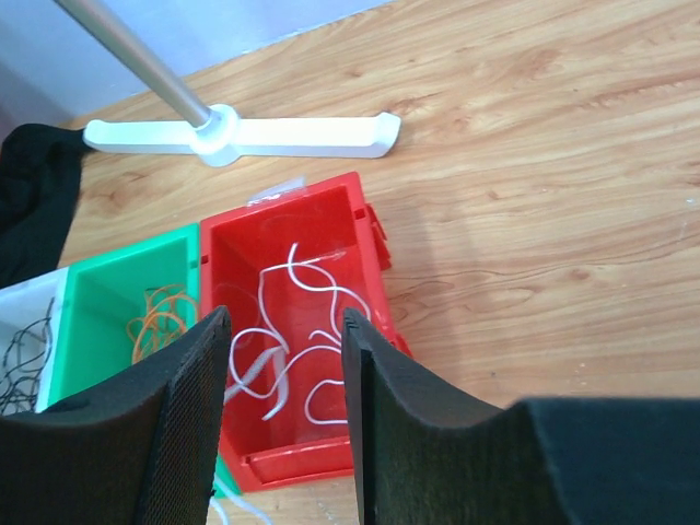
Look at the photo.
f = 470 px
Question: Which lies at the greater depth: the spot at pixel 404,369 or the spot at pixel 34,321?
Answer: The spot at pixel 34,321.

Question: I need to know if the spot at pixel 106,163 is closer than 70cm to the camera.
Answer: Yes.

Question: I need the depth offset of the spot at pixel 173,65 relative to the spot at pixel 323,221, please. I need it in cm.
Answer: 19.6cm.

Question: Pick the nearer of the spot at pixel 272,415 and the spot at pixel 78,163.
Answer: The spot at pixel 272,415.

